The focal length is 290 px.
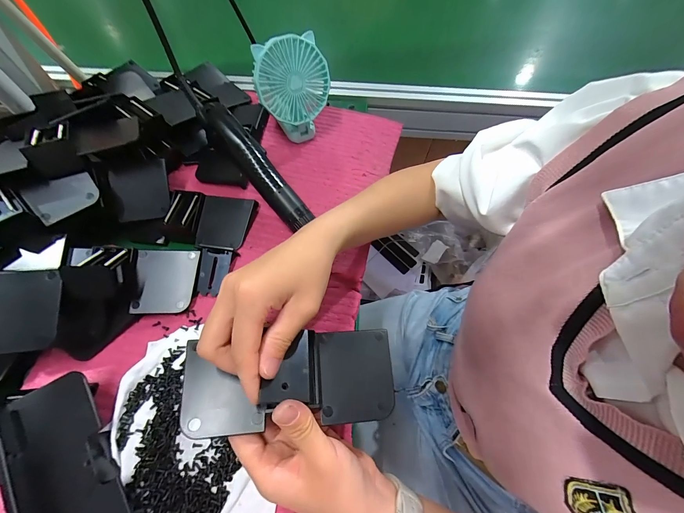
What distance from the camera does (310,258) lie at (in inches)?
8.75

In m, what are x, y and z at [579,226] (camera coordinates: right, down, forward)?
(0.171, -0.021, 0.210)

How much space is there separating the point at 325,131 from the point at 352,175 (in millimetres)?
104

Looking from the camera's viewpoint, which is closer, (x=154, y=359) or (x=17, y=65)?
(x=154, y=359)

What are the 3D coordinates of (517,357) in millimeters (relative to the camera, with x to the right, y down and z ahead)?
(144, 83, 241)

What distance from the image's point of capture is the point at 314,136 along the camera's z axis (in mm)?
458

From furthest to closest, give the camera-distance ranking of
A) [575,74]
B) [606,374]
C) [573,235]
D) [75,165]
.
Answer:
[575,74], [75,165], [573,235], [606,374]

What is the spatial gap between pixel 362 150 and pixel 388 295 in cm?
66.8

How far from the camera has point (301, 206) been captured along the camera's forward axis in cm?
35.3

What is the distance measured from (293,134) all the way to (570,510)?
489 millimetres

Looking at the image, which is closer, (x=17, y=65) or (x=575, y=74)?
(x=17, y=65)

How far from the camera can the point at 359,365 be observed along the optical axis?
24.5cm

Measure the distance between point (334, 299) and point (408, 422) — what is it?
0.299 meters

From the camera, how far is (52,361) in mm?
302

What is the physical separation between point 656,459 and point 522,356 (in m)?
0.087

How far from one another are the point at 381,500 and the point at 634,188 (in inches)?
10.64

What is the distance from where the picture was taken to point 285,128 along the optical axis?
0.445 m

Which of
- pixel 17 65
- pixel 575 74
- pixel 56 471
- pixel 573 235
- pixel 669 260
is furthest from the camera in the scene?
pixel 575 74

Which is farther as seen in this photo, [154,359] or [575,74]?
[575,74]

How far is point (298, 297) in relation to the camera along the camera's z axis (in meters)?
0.211

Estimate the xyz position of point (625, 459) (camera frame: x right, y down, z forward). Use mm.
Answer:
(168, 120, 174)

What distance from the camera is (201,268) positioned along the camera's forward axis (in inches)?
13.29

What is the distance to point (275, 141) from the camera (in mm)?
456
